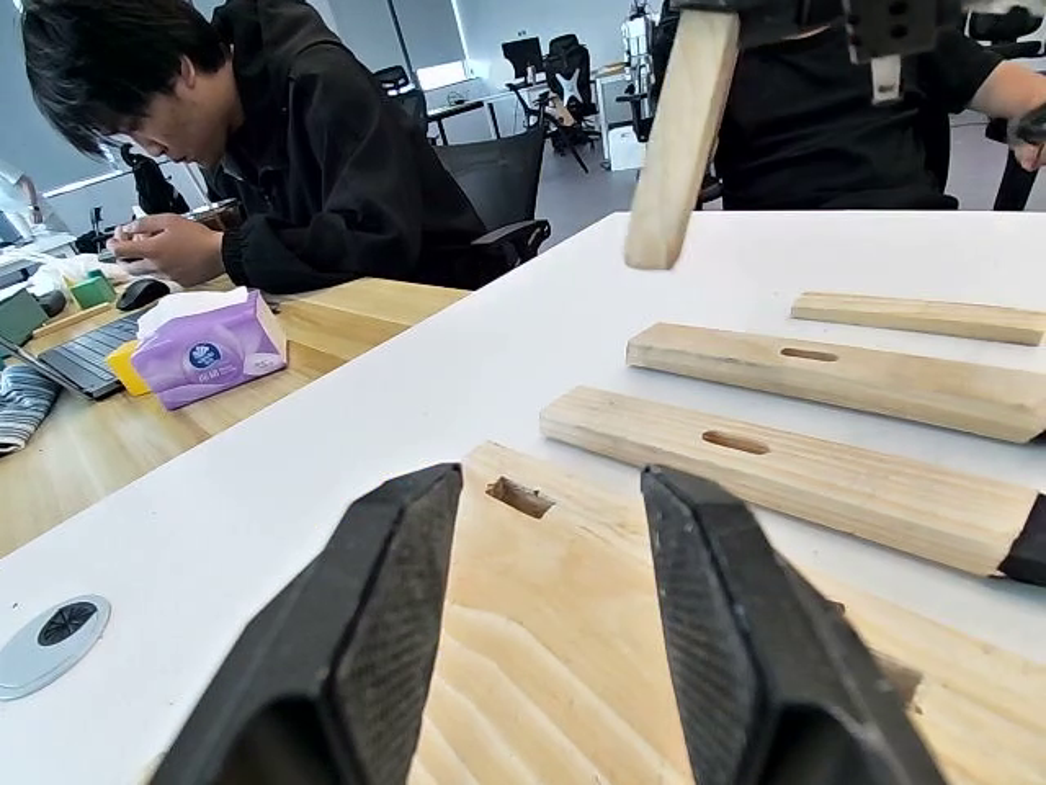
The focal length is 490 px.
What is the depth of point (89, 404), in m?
0.55
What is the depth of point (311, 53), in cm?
74.7
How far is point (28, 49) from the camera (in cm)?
62.8
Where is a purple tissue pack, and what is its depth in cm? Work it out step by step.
Position in the image: (208, 352)
Edge pixels: (195, 314), (224, 390)
Size in the image = √((224 − 195)² + (390 − 314)²) = 81 px
True size ≈ 7.7 cm
Depth = focal length × true size ÷ size in the image = 490 × 7.7 ÷ 81 = 46.6 cm
